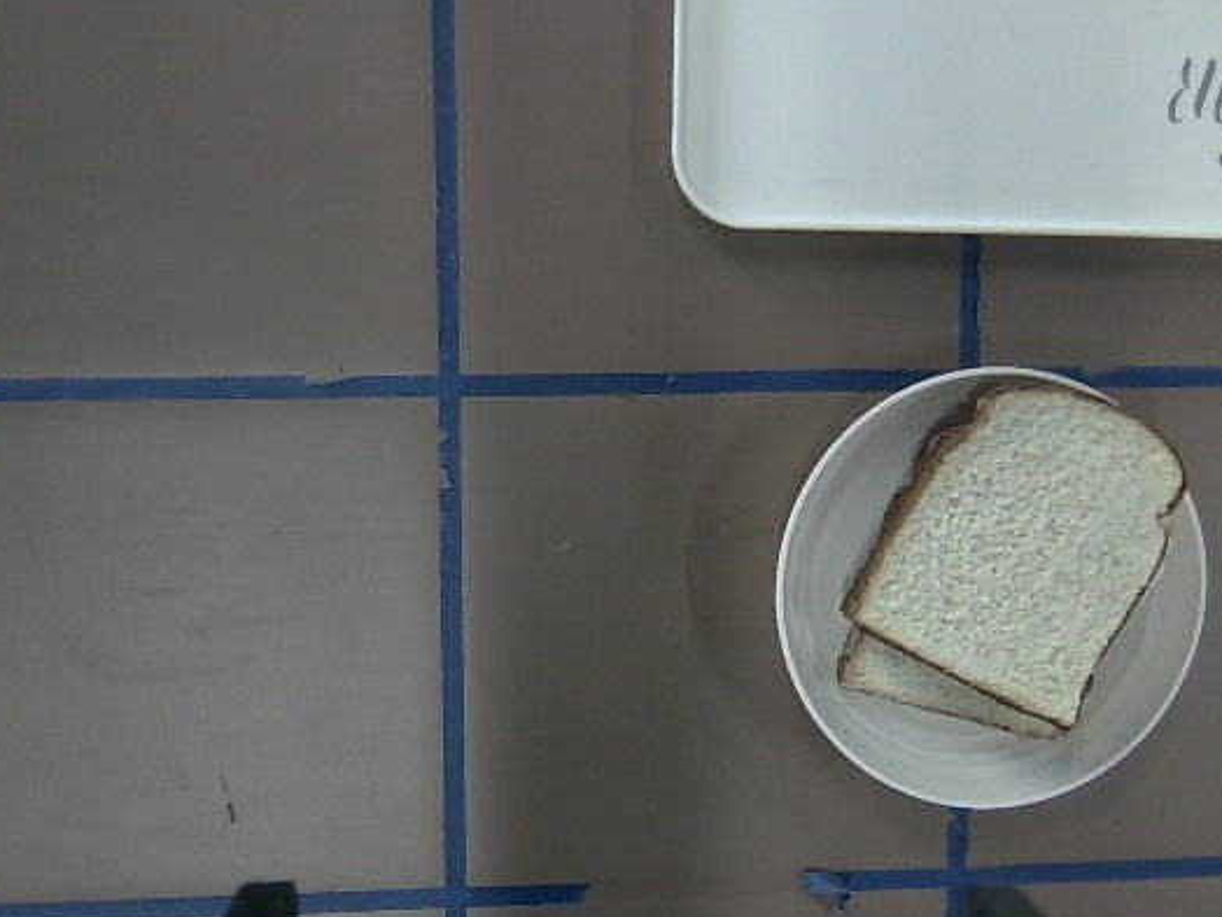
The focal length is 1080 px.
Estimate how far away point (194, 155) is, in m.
0.470
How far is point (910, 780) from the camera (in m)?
0.488
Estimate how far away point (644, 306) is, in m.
0.487
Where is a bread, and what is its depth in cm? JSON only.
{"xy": [1020, 547], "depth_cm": 46.4}
